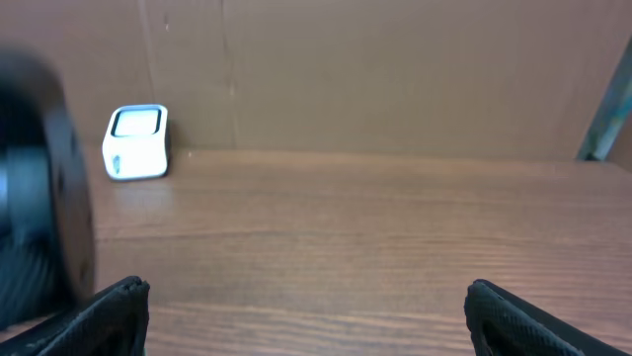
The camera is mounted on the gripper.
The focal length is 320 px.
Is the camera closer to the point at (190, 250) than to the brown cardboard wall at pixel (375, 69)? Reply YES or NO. YES.
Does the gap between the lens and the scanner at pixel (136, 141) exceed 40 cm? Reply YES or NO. YES.
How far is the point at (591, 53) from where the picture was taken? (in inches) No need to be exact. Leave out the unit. 20
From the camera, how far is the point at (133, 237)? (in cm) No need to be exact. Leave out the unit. 39
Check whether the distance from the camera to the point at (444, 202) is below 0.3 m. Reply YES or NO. NO.
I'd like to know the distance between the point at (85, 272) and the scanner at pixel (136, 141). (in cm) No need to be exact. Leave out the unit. 46
